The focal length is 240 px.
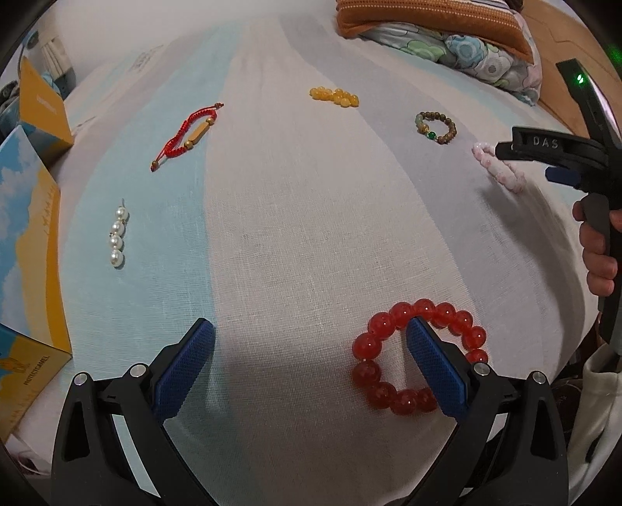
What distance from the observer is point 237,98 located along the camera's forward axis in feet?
0.755

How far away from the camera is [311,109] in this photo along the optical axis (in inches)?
8.30

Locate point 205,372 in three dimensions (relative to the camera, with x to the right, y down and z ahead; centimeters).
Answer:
(-5.2, 5.8, 10.1)

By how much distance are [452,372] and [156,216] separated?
18.8cm

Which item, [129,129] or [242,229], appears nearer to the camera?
[242,229]

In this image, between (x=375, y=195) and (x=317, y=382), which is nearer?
(x=317, y=382)

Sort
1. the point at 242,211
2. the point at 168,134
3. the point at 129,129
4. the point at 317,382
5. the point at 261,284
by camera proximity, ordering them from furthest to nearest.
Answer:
the point at 129,129, the point at 168,134, the point at 242,211, the point at 261,284, the point at 317,382

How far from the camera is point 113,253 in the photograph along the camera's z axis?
12.3cm

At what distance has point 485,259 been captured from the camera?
0.448 ft

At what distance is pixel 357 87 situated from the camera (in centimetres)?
25.7

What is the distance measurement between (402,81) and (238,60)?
0.324m

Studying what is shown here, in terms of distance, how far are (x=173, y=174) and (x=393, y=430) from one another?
0.731ft

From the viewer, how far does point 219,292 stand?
0.121 m

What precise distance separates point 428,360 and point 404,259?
0.213 ft

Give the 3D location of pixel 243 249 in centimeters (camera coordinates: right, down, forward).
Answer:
(-3.8, -0.4, 13.3)

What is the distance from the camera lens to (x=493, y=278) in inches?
5.10

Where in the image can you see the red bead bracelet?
[389,343]

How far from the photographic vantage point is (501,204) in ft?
0.539
